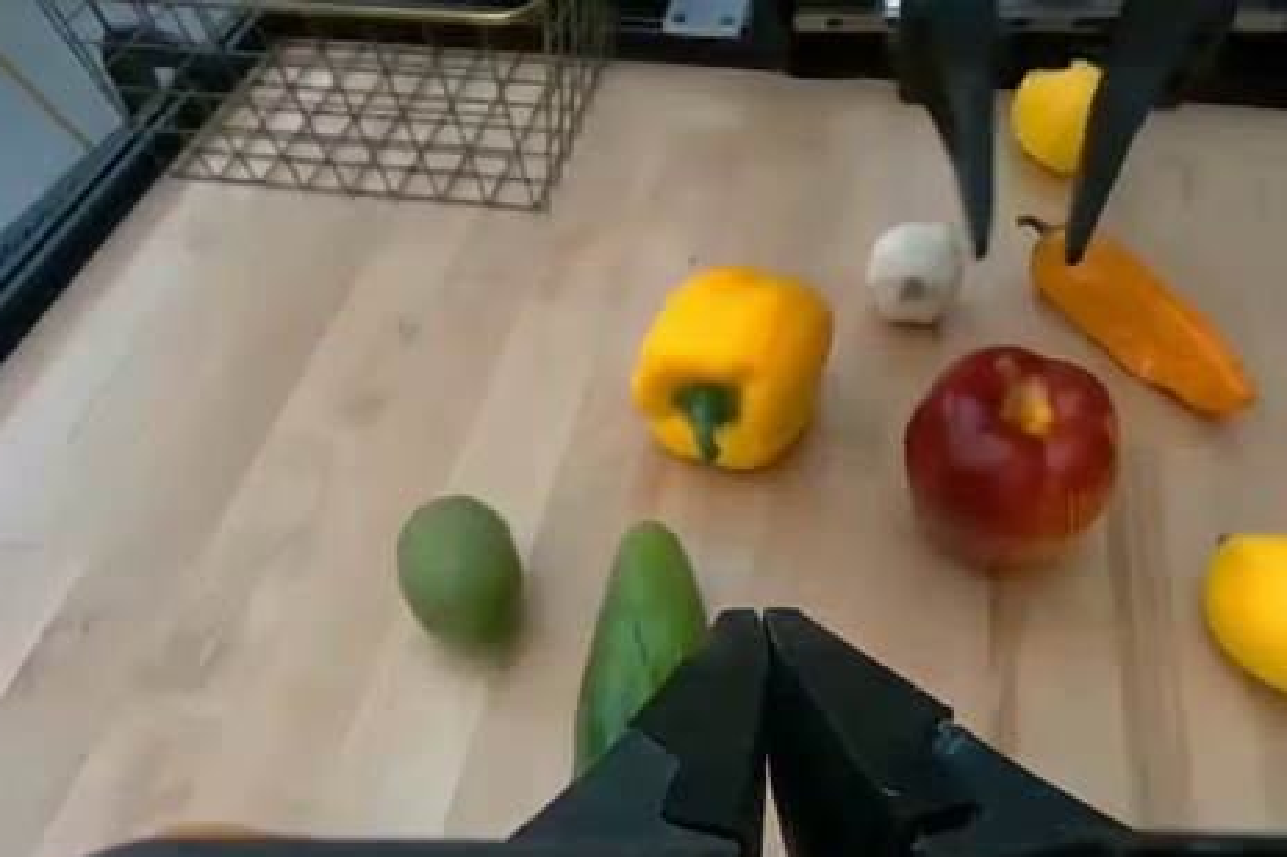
I need the actual distance from the yellow pepper at <736, 348> to the cucumber at <650, 633>, not the on-screen one.
=> 116 mm
need width of the yellow pepper
=> 74 mm
Would you say the red apple is wider than 40 mm? (Y/N)
=> Y
